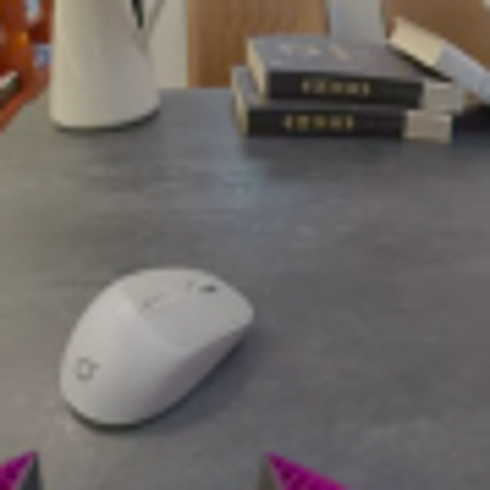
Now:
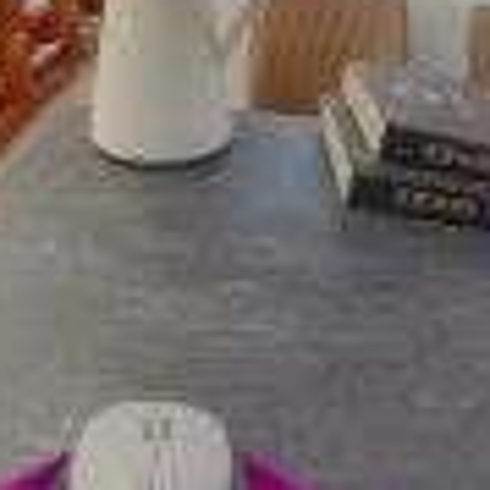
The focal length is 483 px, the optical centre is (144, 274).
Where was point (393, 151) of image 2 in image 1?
[276, 89]
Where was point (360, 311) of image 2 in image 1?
[254, 190]
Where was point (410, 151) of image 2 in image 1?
[290, 87]
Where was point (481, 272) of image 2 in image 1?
[358, 163]
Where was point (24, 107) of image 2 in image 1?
out of view
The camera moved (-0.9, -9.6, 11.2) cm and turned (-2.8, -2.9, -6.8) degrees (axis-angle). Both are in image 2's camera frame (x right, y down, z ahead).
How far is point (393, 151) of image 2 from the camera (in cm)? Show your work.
Match in image 1: (276, 89)
Lens distortion: too large to triangulate
Estimated depth ≈ 31.9 cm
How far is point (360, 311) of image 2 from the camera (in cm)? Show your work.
Match in image 1: (254, 190)
Lens distortion: too large to triangulate
Estimated depth ≈ 26.0 cm
